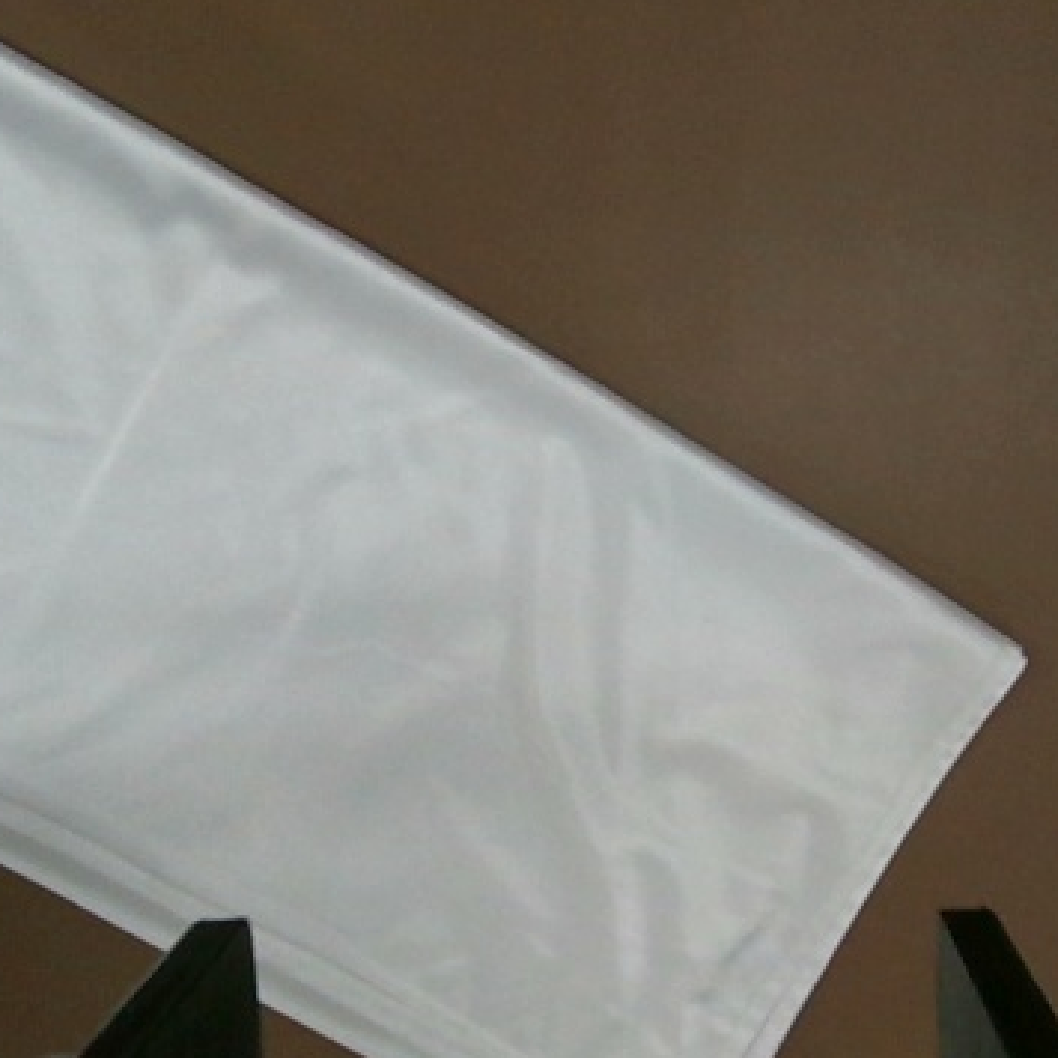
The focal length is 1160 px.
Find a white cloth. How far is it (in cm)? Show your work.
Position in the image: (165, 546)
Edges: (34, 879), (380, 263)
Apparent span = sqrt((380 - 34)^2 + (879 - 263)^2) = 707 px
Real span: about 35.5 cm
Distance from the camera = focal length * real span / apparent span = 1160 * 35.5 / 707 = 58.2 cm
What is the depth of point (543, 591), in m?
0.58
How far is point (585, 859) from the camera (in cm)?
59.1
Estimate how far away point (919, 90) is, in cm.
58.4
